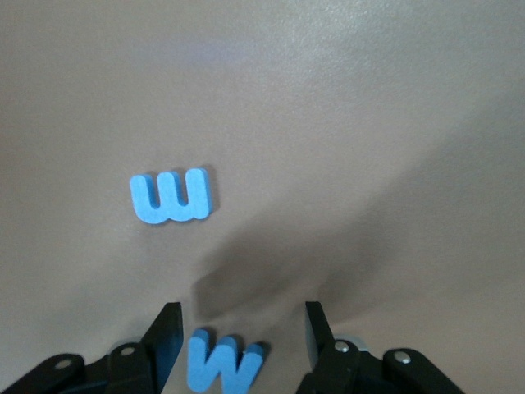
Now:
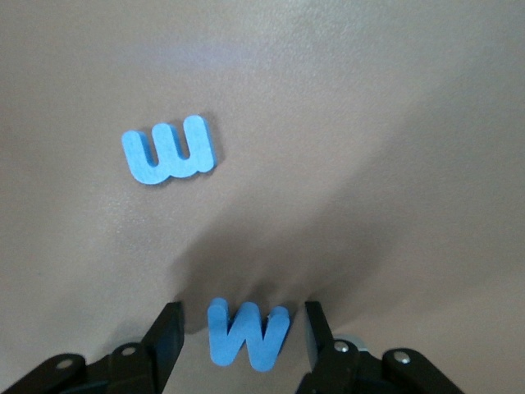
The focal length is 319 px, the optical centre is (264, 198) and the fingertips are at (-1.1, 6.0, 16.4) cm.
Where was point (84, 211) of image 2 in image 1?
[90, 238]
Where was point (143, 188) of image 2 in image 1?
[144, 224]
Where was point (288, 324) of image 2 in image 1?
[261, 361]
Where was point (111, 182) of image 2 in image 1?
[117, 215]
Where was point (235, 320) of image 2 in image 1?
[213, 353]
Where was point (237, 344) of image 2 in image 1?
[212, 375]
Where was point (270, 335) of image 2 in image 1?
[243, 370]
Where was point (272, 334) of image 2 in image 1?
[245, 369]
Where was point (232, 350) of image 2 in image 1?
[207, 380]
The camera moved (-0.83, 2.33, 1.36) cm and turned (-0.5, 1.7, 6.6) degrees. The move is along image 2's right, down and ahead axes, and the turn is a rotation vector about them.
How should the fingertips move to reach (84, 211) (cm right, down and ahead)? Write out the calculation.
Same point in image 1: (90, 238)
Lens distortion: small
With the camera's turn undone = (90, 238) rotated by (0.5, -1.7, -6.6) degrees = (84, 256)
Parallax in y = 256 − 211 = 45 px
Pixels from centre = 256 − 198 = 58 px
Depth = (focal length × move down − pixels from centre × move ahead) / parallax = (319 × 2.33 − 58 × 1.36) / 45 = (743.27 − 78.88) / 45 = 664.39 / 45 = 14.8 cm
Right of the camera = (x − centre x) × depth / focal length = (84 − 264) × 14.8 / 319 = -8.4 cm
Down from the camera = (y − centre y) × depth / focal length = (211 − 198) × 14.8 / 319 = 0.6 cm
Offset = (right, down, depth) − fingertips = (-8.4, 0.6, 14.8) − (-1.1, 6.0, 16.4) = (-7.3, -5.4, -1.6) cm
Would closing now pinch that exact spot? no
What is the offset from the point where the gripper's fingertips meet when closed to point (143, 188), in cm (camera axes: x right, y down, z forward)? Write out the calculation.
Same point in image 1: (144, 224)
Lens distortion: small
With the camera's turn undone = (144, 224) rotated by (0.5, -1.7, -6.6) degrees = (137, 236)
Parallax in y = 236 − 188 = 48 px
Pixels from centre = 236 − 198 = 38 px
Depth = (focal length × move down − pixels from centre × move ahead) / parallax = (319 × 2.33 − 38 × 1.36) / 48 = (743.27 − 51.68) / 48 = 691.59 / 48 = 14.4 cm
Right of the camera = (x − centre x) × depth / focal length = (143 − 264) × 14.4 / 319 = -5.5 cm
Down from the camera = (y − centre y) × depth / focal length = (188 − 198) × 14.4 / 319 = -0.5 cm
Offset = (right, down, depth) − fingertips = (-5.5, -0.5, 14.4) − (-1.1, 6.0, 16.4) = (-4.4, -6.5, -2.0) cm
Would closing now pinch that exact spot? no
